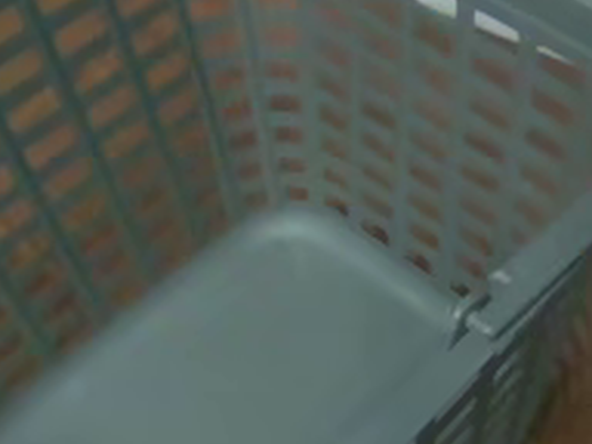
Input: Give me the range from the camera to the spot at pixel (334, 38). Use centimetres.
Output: 53.5 cm.
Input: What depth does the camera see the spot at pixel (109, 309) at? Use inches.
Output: 23.7 in.
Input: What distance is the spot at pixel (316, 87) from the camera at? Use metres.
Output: 0.572 m.
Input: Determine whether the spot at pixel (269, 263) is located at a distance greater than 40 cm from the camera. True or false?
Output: True.
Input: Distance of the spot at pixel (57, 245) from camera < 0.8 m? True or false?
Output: True.
